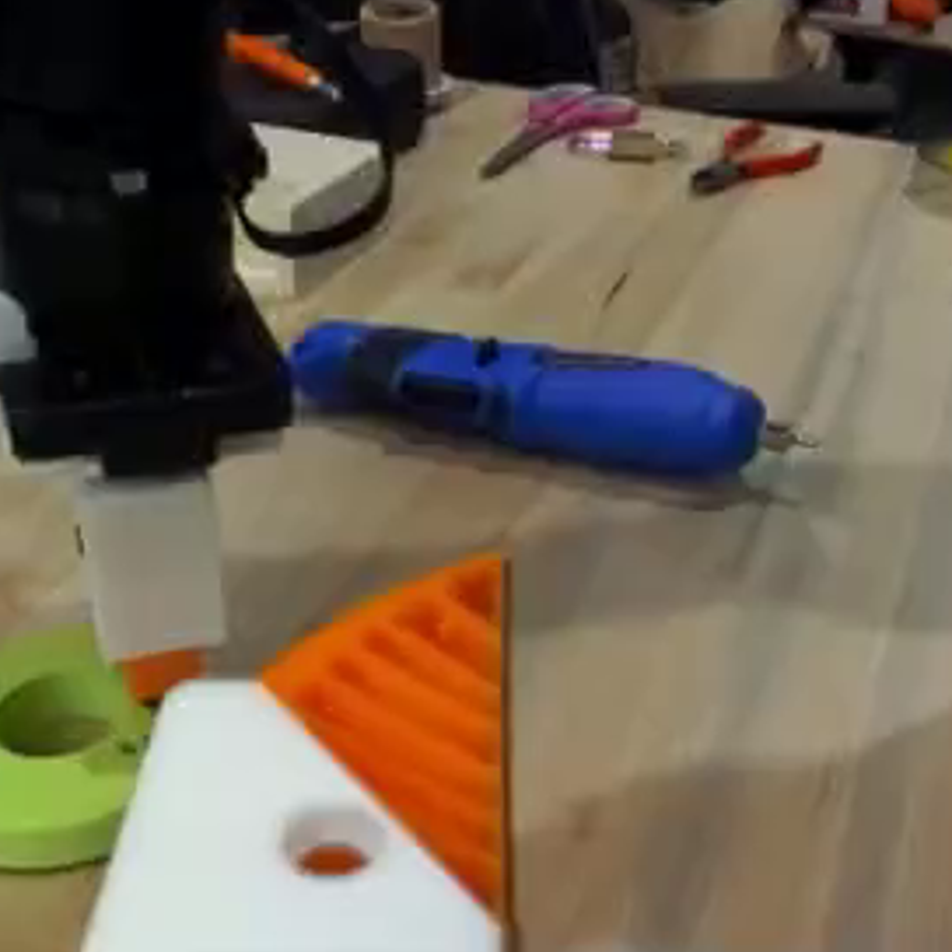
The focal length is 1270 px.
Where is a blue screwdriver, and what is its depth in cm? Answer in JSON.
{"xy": [589, 407], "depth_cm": 51.5}
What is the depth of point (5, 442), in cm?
54.3
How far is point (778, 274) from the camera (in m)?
0.716
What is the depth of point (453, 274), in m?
0.705
